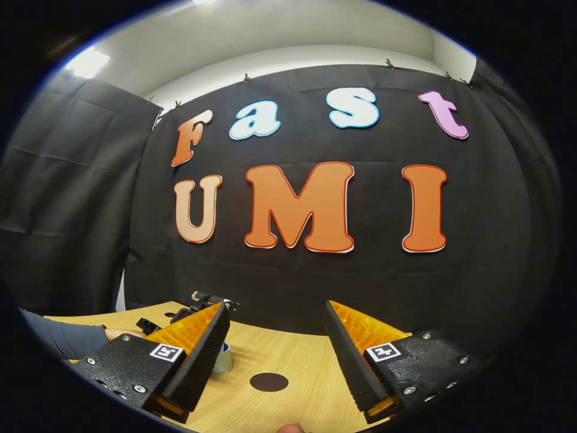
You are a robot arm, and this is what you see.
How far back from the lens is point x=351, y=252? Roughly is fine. Roughly 51 centimeters.
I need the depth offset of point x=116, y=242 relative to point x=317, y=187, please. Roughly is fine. Roughly 11 centimeters.
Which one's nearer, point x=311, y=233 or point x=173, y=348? Point x=173, y=348.
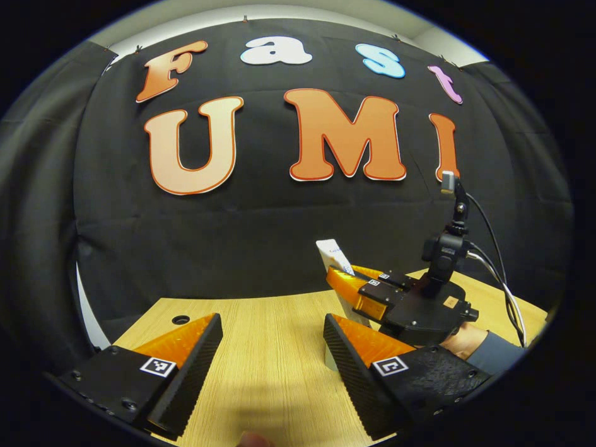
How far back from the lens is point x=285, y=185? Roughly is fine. Roughly 56 centimeters.
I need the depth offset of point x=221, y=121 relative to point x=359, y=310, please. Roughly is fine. Roughly 29 centimeters.
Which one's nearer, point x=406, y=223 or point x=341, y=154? Point x=341, y=154.
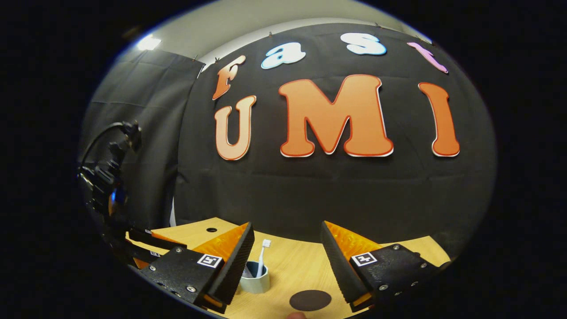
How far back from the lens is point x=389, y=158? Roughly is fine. Roughly 31 centimeters.
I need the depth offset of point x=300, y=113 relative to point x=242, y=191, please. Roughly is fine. Roughly -14 centimeters.
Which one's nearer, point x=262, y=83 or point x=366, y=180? Point x=366, y=180.
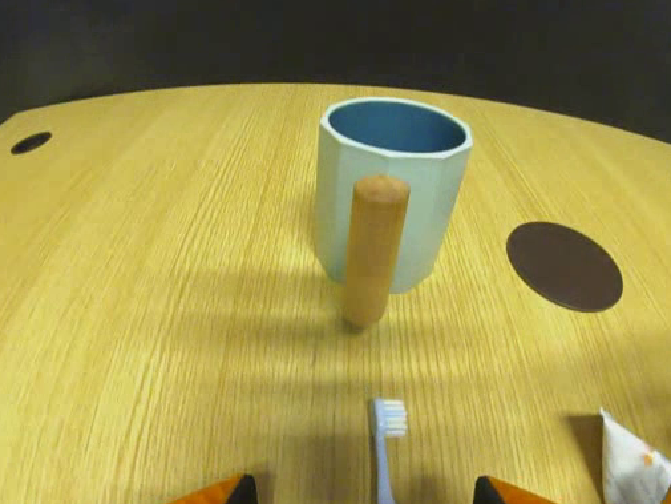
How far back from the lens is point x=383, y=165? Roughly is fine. Roughly 19 centimeters.
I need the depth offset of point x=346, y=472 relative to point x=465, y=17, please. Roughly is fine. Roughly -28 centimeters.
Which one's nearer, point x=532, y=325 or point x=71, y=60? Point x=532, y=325.
